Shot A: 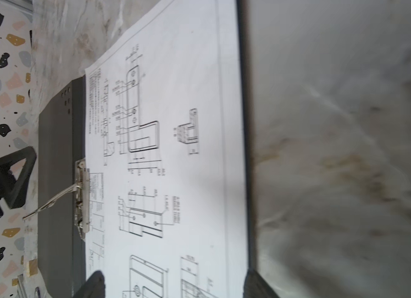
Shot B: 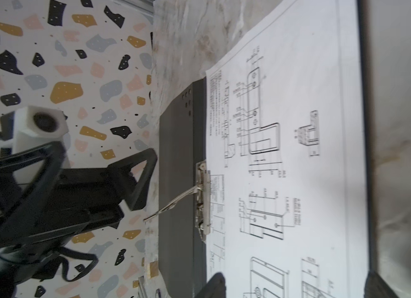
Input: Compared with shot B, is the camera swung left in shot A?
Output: no
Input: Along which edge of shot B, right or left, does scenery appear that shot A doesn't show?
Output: left
